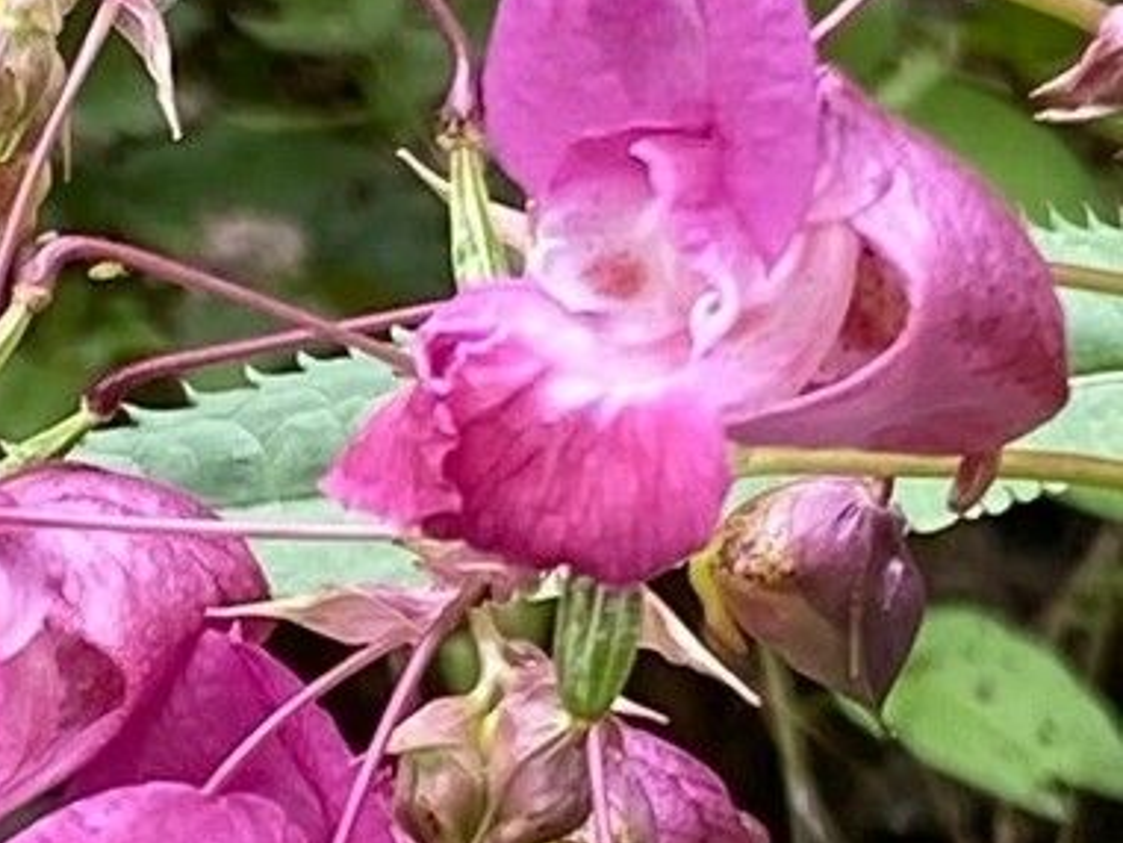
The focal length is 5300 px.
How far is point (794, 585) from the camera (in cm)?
28.0
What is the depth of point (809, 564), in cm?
27.9
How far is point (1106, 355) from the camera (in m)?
0.34
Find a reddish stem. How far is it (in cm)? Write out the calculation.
Location: (196, 281)
Edges: (39, 246), (408, 358)
Size in the image = √((408 - 39)² + (358 - 246)²) = 386 px
Real size ≈ 1.9 cm
Depth = focal length × real size / size in the image = 5300 × 1.9 / 386 = 26.1 cm
